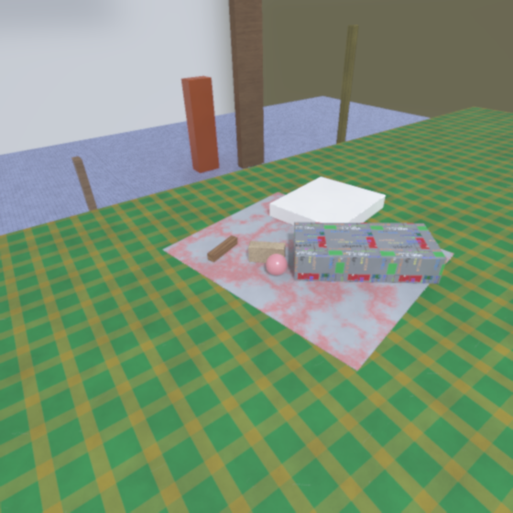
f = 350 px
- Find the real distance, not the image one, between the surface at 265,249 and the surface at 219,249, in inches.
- 3.1 inches
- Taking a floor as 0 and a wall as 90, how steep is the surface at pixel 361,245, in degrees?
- 0 deg
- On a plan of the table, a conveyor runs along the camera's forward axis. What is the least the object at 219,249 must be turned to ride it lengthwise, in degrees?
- 34 deg
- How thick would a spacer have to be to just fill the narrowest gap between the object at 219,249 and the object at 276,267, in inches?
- 3.4 inches
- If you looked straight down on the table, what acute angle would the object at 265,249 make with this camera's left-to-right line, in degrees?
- 9 deg
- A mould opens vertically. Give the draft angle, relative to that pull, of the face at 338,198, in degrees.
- 90 deg
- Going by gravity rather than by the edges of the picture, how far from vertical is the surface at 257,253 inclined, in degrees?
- 0 deg
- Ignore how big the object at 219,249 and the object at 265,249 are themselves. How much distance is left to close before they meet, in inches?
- 1.6 inches
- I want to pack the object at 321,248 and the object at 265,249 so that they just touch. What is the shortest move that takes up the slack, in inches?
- 0.6 inches
